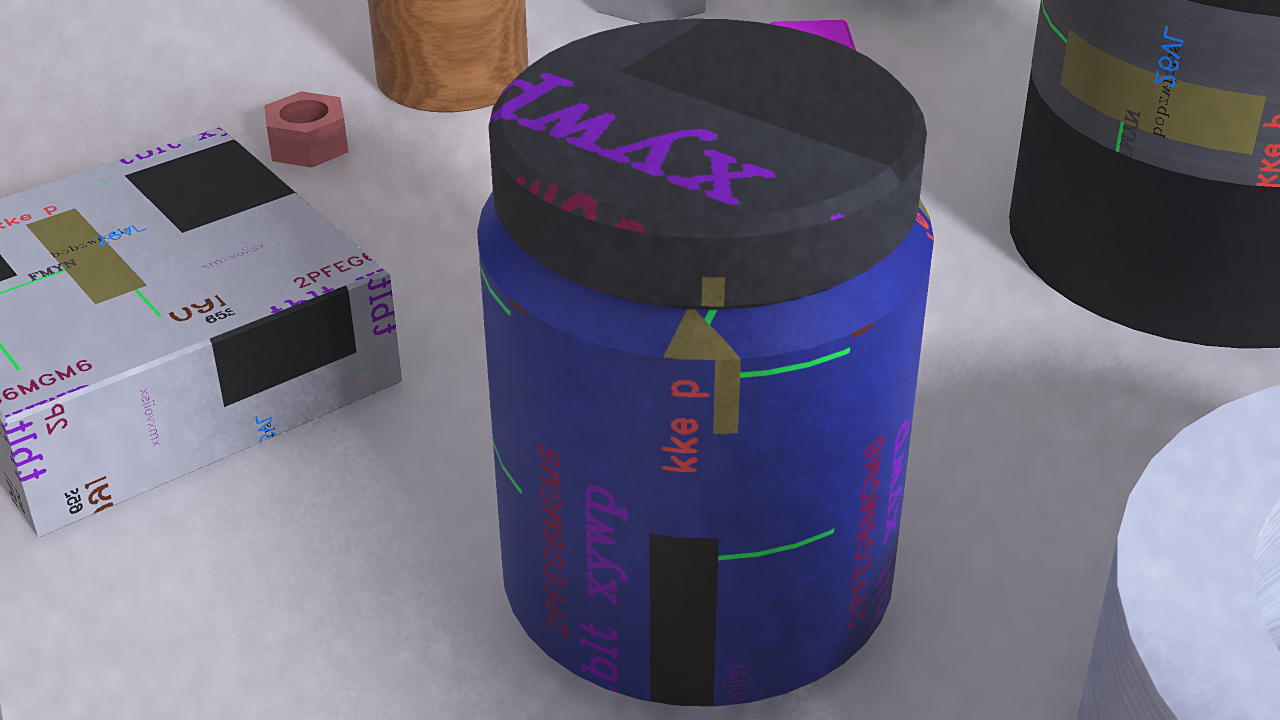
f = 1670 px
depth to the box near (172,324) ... 0.318 meters
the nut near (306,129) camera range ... 0.416 meters
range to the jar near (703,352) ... 0.229 meters
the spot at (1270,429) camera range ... 0.261 meters
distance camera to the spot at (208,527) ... 0.315 meters
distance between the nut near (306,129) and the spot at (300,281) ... 0.097 meters
